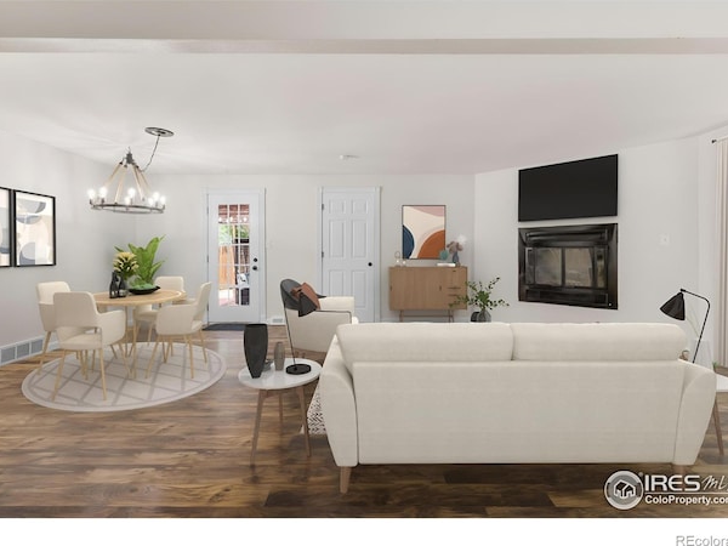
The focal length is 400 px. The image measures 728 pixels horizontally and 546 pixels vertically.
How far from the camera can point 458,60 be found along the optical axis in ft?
8.73

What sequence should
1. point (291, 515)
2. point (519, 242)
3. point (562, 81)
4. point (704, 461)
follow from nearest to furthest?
point (291, 515)
point (704, 461)
point (562, 81)
point (519, 242)

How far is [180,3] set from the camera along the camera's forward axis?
6.41 ft

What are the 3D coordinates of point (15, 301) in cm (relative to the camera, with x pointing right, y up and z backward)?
(-386, -32, -439)

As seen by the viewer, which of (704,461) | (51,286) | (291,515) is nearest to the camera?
(291,515)

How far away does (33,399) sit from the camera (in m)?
3.19

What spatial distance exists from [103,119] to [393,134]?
2.81 metres

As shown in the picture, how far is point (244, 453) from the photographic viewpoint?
2379mm

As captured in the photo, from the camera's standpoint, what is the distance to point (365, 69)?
2.78 m

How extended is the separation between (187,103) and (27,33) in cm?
146

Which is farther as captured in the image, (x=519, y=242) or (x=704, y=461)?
(x=519, y=242)

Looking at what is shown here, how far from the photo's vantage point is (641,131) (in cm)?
413

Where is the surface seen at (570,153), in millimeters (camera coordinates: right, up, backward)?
(2607, 1504, -4975)

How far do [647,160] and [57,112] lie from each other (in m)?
6.19

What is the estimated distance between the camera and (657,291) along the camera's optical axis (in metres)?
4.65

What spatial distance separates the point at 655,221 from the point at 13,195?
7.21m

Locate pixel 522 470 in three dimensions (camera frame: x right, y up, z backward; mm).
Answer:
(864, -1075, -2155)

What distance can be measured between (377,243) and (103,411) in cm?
429

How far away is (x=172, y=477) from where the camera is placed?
212cm

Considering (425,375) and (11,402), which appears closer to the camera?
(425,375)

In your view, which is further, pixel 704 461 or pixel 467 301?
pixel 467 301

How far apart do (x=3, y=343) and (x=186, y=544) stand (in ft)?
13.4

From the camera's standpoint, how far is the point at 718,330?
159 inches
